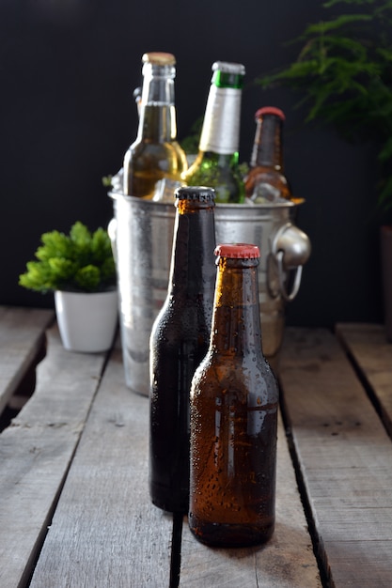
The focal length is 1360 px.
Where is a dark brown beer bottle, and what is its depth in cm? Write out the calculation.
Pixel: (180, 347)
Endpoints: (161, 507), (197, 186)
Size in the image = √((197 − 161)² + (507 − 186)²) = 323 px
Actual size ≈ 22.9 cm
Distance = focal length × actual size / size in the image = 1360 × 22.9 / 323 = 96.4 cm
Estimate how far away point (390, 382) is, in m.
1.28
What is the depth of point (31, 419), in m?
1.16
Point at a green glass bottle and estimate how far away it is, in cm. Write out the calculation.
Pixel: (220, 136)
Endpoints: (216, 200), (227, 63)
Size in the image = √((227 − 216)² + (200 − 63)²) = 137 px
Actual size ≈ 11.8 cm
Distance = focal length × actual size / size in the image = 1360 × 11.8 / 137 = 117.1 cm
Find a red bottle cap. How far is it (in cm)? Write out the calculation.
Pixel: (238, 251)
Endpoints: (215, 250), (259, 252)
Size in the image = √((259 − 215)² + (252 − 250)²) = 44 px
Actual size ≈ 2.9 cm
Distance = focal length × actual size / size in the image = 1360 × 2.9 / 44 = 89.6 cm
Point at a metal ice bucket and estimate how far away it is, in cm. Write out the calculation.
Pixel: (155, 257)
Endpoints: (119, 286), (309, 244)
Size in the image = √((309 − 119)² + (286 − 244)²) = 195 px
Actual size ≈ 17.3 cm
Distance = focal length × actual size / size in the image = 1360 × 17.3 / 195 = 120.7 cm
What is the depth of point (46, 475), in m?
1.04
